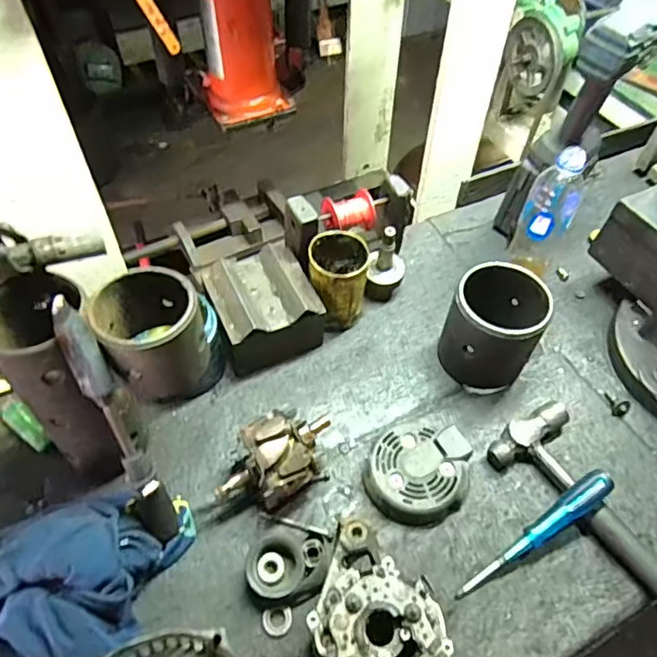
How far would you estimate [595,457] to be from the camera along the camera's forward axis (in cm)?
62.0

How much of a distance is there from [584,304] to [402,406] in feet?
1.069

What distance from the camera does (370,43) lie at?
1.084 m

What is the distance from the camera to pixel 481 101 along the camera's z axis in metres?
0.912

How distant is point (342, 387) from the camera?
2.220 ft

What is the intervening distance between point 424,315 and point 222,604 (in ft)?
1.438

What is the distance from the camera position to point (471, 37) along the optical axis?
2.646 feet

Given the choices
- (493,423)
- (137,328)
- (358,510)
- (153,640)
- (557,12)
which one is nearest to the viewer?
(153,640)

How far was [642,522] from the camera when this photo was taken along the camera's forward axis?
22.70 inches

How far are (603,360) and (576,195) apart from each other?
8.53 inches

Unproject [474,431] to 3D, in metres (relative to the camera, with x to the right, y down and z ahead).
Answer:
(0.177, 0.126, 0.650)

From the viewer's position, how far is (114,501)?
0.536 meters

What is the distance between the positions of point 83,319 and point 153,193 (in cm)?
233.2

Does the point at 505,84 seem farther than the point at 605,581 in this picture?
Yes

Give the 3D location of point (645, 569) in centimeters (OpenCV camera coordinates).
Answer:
(31.8, 24.2, 52.9)

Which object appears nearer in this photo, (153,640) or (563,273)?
(153,640)

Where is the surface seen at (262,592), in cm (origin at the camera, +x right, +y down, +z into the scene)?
(-6.4, 25.7, 51.9)

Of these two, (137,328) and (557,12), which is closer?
(137,328)

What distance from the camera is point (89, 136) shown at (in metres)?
2.400

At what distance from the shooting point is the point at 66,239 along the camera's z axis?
46.3 centimetres

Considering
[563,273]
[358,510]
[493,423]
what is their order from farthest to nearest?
[563,273]
[493,423]
[358,510]

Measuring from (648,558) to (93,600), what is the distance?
1.730 ft

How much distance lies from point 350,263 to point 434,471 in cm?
28.8
